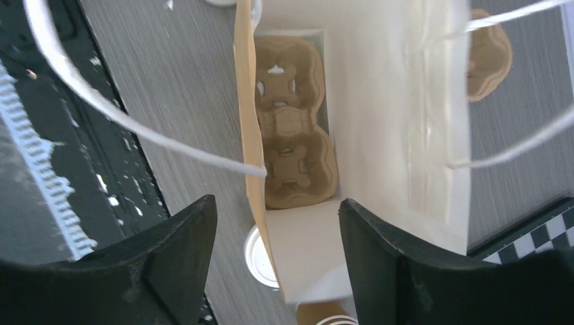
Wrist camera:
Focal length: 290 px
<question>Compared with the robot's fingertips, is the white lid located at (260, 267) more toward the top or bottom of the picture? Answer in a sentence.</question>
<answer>The white lid located at (260, 267) is closer to the bottom edge than the robot's fingertips.</answer>
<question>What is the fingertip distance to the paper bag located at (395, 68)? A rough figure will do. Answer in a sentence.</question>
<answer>The paper bag located at (395, 68) is located 15 centimetres from the end effector's fingertips.</answer>
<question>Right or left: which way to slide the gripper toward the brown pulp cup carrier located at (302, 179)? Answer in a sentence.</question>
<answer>To reach the brown pulp cup carrier located at (302, 179), the hand has to go right.</answer>
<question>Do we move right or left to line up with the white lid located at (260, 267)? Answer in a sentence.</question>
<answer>To reach the white lid located at (260, 267), the hand has to go left.</answer>
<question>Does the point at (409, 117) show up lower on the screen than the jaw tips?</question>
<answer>No.</answer>
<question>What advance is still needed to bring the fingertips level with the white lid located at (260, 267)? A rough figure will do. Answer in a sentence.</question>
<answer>Along the gripper's pointing direction, the white lid located at (260, 267) lies ahead of the fingertips by 4 centimetres.</answer>
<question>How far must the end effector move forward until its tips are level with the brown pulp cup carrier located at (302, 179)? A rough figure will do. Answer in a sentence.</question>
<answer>The brown pulp cup carrier located at (302, 179) lies ahead of the gripper tips, along the gripper axis, by 16 centimetres.</answer>
